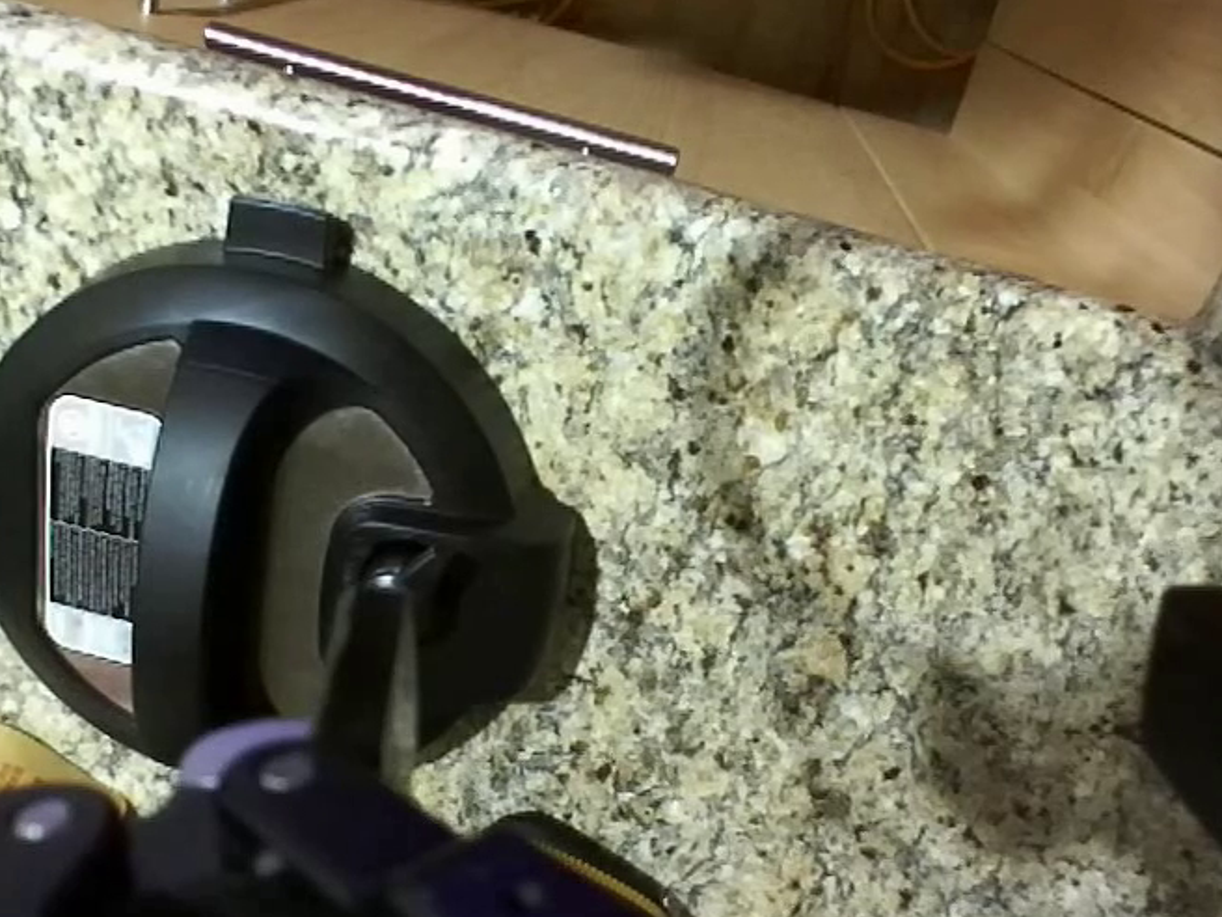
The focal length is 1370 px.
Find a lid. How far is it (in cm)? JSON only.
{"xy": [220, 492], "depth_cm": 45.6}
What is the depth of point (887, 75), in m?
1.246
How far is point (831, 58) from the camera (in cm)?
124.6
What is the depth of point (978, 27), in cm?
122.2
